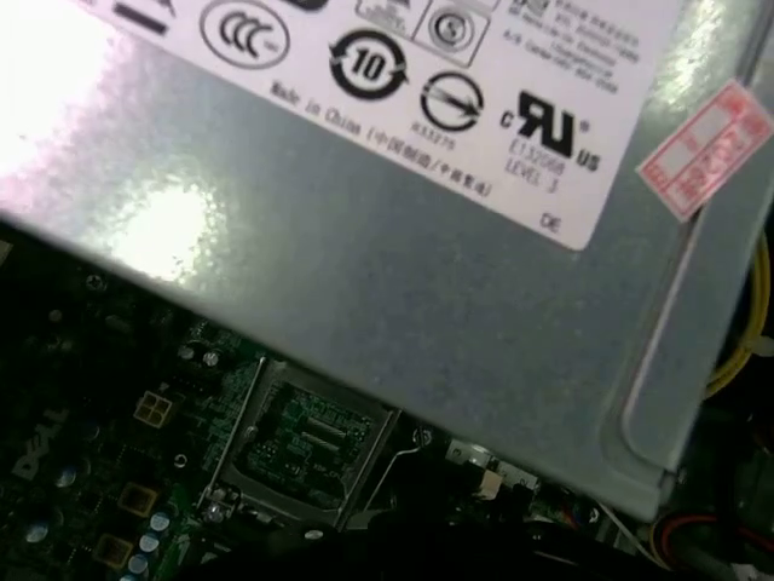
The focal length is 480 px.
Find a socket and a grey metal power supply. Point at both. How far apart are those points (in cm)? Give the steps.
Socket: at (296, 442), depth ≈ 17.6 cm
Grey metal power supply: at (364, 268), depth ≈ 4.1 cm
Gap across the image ≈ 6.5 cm
Depth gap = 17.6 − 4.1 = 13.5 cm
Distance = √(gap across the image² + depth gap²) = √(6.5² + 13.5²) = 15.0 cm
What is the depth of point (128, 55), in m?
0.041
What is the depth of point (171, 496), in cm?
16.9
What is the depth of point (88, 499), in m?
0.166
